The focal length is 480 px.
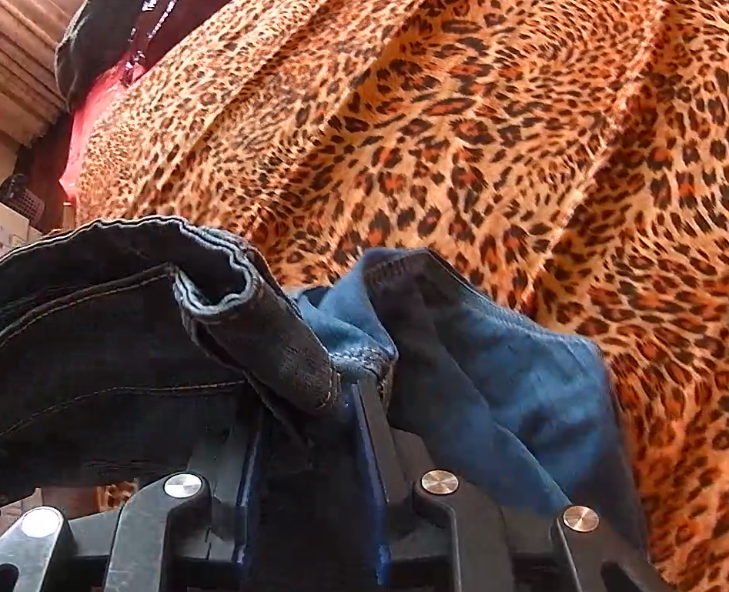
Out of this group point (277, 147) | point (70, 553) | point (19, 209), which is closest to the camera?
point (70, 553)

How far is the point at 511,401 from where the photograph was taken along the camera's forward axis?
201mm

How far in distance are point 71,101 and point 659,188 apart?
130.9cm

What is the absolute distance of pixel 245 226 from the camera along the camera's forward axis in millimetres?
334

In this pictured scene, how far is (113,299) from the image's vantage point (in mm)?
109

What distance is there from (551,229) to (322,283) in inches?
5.50

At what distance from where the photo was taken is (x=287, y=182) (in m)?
0.319

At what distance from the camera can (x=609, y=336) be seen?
8.23 inches

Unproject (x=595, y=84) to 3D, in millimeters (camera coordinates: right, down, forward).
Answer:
(156, -134, 262)

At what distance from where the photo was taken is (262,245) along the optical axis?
1.036ft

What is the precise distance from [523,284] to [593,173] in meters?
0.074

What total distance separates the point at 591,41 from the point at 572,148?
9.8 cm

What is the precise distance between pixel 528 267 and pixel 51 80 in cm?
269.1

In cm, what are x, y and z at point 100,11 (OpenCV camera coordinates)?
(-66.9, -74.6, 93.1)

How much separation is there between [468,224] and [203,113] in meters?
0.297

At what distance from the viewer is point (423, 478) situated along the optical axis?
79 millimetres

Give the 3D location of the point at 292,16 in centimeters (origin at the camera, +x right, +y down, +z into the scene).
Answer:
(-6.6, -28.6, 42.2)

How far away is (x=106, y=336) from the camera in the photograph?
0.364 ft

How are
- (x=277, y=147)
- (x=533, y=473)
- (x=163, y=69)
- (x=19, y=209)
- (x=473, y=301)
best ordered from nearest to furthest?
1. (x=533, y=473)
2. (x=473, y=301)
3. (x=277, y=147)
4. (x=163, y=69)
5. (x=19, y=209)

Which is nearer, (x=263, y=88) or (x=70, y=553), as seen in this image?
(x=70, y=553)

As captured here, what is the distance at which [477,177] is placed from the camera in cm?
27.5

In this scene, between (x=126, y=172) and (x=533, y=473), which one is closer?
(x=533, y=473)
